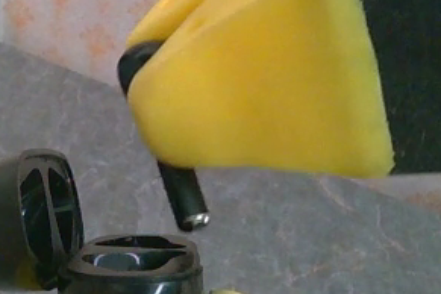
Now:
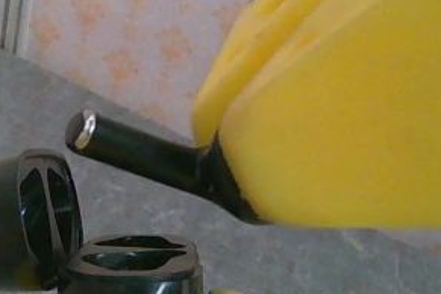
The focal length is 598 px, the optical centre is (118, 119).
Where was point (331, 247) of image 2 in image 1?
[313, 204]
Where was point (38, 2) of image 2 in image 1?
out of view
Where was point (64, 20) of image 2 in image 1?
[37, 0]
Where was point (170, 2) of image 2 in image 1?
out of view
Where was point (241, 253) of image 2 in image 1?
[225, 216]
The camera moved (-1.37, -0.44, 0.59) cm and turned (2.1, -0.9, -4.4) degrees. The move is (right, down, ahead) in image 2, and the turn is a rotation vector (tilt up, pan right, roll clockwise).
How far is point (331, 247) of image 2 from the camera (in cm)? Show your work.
Match in image 1: (313, 204)
Lens distortion: small
Corrected for the turn = (313, 204) rotated by (-2.1, 0.9, 4.4) degrees = (317, 242)
Shift in x = 317 - 331 = -14 px
Pixels from centre = 317 - 118 = 199 px
Depth = (focal length * move right - pixels from centre * move ahead) / shift = (598 * (-1.37) - 199 * 0.59) / (-14) = (-819.26 - 117.41) / (-14) = -936.67 / (-14) = 66.9 cm
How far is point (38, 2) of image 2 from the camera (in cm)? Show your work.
Match in image 1: out of view, so can't triangulate
Estimated depth ~ 91.6 cm
